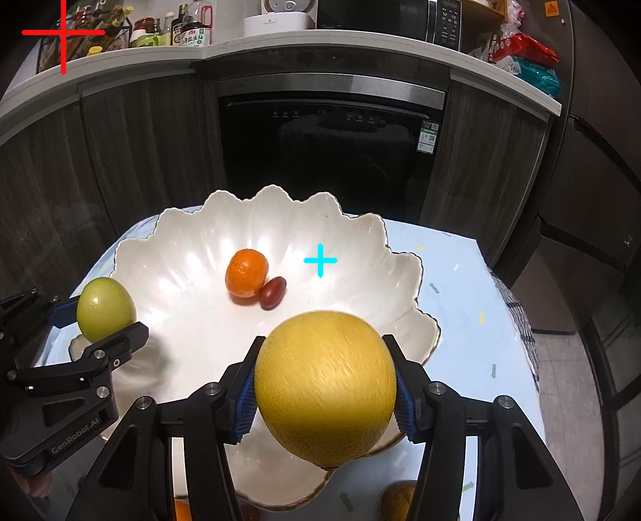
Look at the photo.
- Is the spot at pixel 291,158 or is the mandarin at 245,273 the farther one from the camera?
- the spot at pixel 291,158
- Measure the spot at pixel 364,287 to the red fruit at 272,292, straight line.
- 0.082 m
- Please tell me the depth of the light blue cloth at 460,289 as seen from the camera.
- 0.253 m
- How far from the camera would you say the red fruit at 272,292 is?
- 0.217 m
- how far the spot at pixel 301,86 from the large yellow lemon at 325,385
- 0.637 m
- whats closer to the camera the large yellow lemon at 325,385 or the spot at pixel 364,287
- the large yellow lemon at 325,385
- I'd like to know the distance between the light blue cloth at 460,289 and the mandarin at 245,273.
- 0.229 m
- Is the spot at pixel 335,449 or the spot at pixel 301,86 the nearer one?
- the spot at pixel 335,449
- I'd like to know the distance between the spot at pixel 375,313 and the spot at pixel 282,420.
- 0.143 m
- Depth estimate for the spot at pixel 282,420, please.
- 0.068 m
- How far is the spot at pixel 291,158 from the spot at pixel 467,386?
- 0.645 m
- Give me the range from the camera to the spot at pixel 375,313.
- 0.199 m
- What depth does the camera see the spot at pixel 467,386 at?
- 0.172 m
